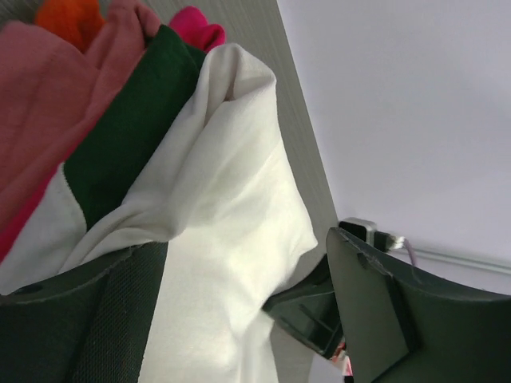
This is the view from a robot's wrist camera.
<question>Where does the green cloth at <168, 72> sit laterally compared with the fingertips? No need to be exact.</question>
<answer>left 3 centimetres</answer>
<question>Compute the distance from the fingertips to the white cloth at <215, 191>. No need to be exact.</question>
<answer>roughly 3 centimetres</answer>
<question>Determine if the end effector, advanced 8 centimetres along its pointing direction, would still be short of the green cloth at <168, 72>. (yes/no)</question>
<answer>no</answer>
